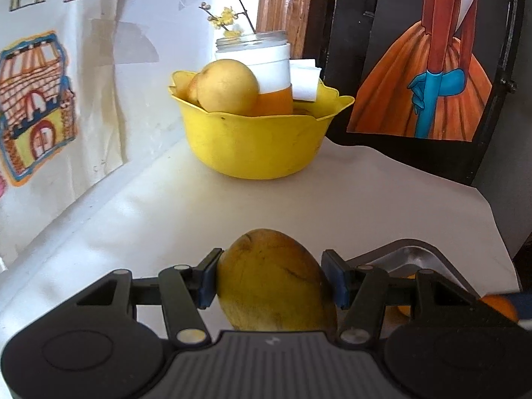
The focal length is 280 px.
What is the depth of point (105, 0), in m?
0.17
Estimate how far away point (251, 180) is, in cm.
32.4
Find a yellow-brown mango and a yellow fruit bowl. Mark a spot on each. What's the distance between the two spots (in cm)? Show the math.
Yellow-brown mango: pixel (275, 284), depth ≈ 10.5 cm
Yellow fruit bowl: pixel (256, 141), depth ≈ 26.0 cm
Difference across the image ≈ 8.2 cm
Depth difference = 26.0 − 10.5 = 15.5 cm
Total distance = √(difference across the image² + depth difference²) = √(8.2² + 15.5²) = 17.5 cm
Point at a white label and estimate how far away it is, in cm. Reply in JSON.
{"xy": [263, 66], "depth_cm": 25.8}
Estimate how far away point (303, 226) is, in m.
0.27
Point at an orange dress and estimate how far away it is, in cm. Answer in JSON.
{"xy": [402, 80], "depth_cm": 64.5}
